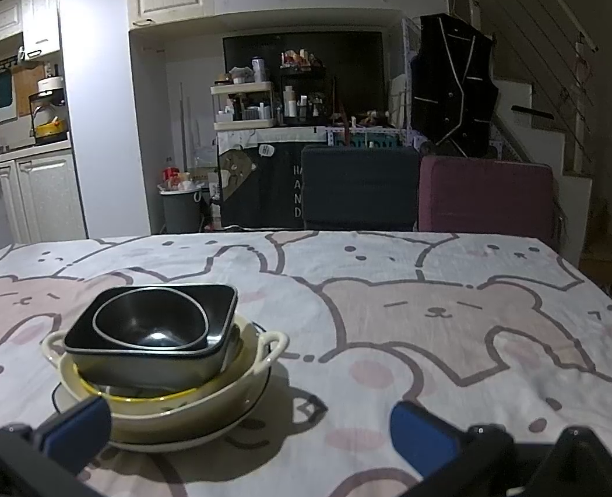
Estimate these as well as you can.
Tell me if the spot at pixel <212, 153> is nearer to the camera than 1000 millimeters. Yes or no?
no
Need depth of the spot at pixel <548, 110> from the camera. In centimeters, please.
about 206.6 centimeters
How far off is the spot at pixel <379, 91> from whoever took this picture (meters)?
about 2.453 meters
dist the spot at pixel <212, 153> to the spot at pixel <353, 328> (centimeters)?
about 233.5 centimeters
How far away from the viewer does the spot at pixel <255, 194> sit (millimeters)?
about 2396 millimeters
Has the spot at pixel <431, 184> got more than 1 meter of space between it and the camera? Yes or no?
yes
